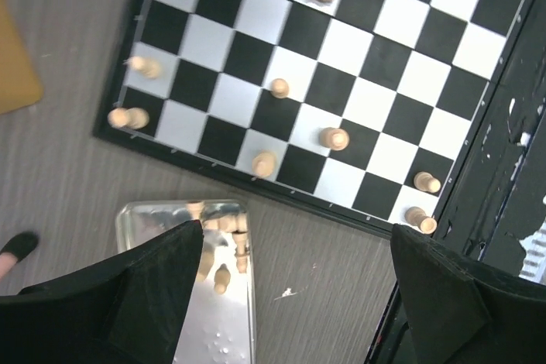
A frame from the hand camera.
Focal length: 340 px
1. If a tool sits on the right side of the toppled pawn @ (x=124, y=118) in the camera's view and pushes it sideways, will the toppled pawn move away from the gripper? Answer in JSON.
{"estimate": "yes"}
2. Turning the image 90 degrees counterclockwise, in which half would the toppled pawn land, top or bottom? Answer in JSON.
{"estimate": "bottom"}
